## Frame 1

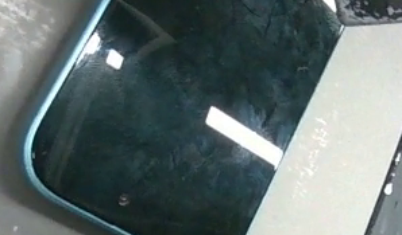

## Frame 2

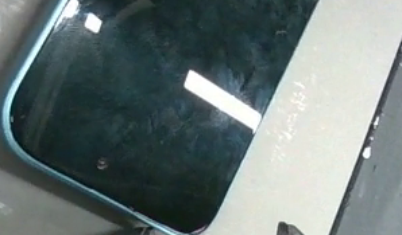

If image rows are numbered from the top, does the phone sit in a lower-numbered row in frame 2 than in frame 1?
yes
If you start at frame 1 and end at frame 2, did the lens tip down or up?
down
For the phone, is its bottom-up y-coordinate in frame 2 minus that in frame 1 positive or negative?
positive
